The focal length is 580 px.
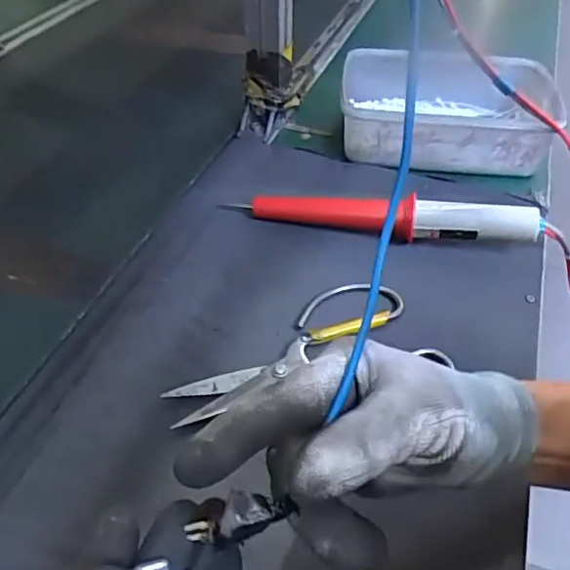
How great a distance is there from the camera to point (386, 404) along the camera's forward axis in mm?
235

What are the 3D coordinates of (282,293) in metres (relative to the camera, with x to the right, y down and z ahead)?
(-0.002, 0.007, 0.481)

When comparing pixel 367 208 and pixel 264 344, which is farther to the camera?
pixel 367 208

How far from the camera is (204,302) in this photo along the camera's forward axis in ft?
1.555

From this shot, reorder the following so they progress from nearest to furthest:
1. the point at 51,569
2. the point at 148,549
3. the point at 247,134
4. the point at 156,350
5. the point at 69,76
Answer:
the point at 148,549, the point at 51,569, the point at 156,350, the point at 247,134, the point at 69,76

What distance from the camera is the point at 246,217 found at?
1.830ft

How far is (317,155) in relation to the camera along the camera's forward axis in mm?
634

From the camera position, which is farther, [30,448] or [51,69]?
[51,69]

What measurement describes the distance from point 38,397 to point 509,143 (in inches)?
19.28

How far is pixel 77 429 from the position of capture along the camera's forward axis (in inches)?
15.28

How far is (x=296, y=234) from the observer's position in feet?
1.799

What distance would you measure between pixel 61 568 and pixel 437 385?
0.774 ft

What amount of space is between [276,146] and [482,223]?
9.98 inches

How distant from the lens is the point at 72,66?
84.5 cm

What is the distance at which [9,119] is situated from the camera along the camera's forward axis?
696 mm

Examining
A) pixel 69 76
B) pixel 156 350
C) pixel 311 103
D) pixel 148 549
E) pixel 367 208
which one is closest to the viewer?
pixel 148 549

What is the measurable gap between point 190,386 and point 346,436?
0.664ft

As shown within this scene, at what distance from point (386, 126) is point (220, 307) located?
26.4 cm

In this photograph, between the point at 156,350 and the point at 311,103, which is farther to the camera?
the point at 311,103

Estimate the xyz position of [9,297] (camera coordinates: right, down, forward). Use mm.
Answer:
(-220, 10, 462)

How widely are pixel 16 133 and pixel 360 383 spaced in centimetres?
59.5

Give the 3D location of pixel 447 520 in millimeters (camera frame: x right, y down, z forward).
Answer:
(96, 140, 343)

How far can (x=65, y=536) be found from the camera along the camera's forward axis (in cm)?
33.9
